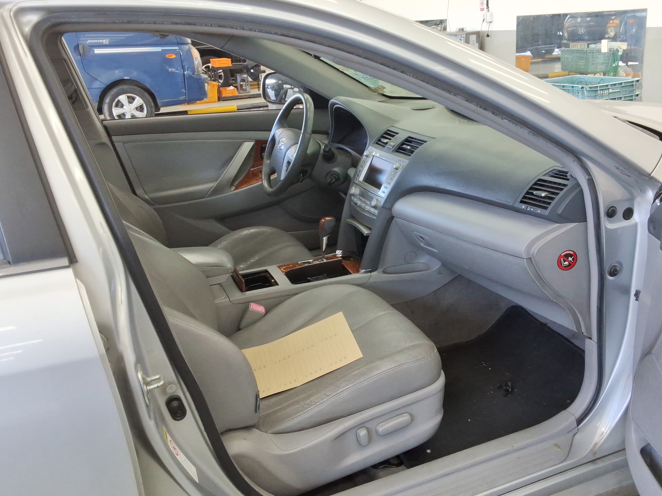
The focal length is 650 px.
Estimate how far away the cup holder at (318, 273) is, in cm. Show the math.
Opposite edges: (285, 275), (344, 265)
Actual span ≈ 18.7 cm
Apparent span = √((344 - 285)² + (275 - 265)²) = 60 px
Depth = focal length · actual span / apparent span = 650 · 18.7 / 60 = 202.6 cm
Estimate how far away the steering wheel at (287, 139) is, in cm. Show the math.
Opposite edges: (308, 94), (271, 196)
Actual span ≈ 38.4 cm
Apparent span = √((308 - 271)² + (196 - 94)²) = 109 px
Depth = focal length · actual span / apparent span = 650 · 38.4 / 109 = 229.0 cm
